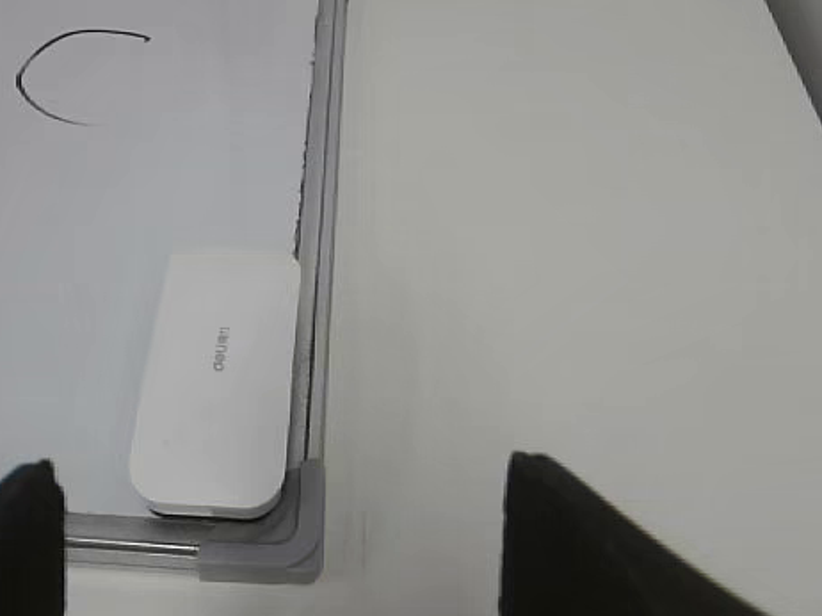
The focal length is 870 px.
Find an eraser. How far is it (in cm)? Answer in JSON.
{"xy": [217, 381], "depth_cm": 37.8}
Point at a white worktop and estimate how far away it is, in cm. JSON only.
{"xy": [572, 209], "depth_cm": 46.8}
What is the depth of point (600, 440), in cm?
38.3
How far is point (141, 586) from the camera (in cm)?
34.5
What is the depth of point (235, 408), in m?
0.368
